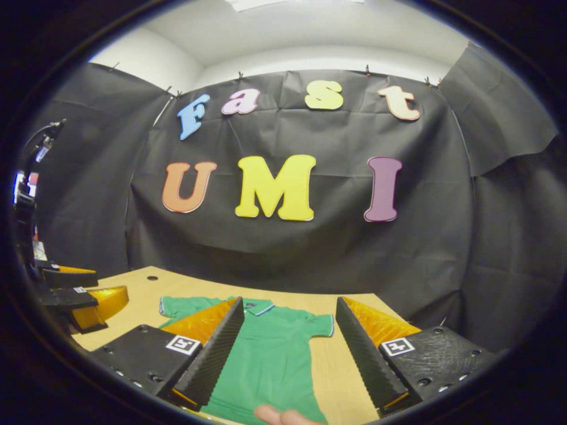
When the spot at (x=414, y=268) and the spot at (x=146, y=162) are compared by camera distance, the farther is the spot at (x=146, y=162).
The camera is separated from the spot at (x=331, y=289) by 74.4 cm.
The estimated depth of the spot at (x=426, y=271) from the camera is 59.1 cm.
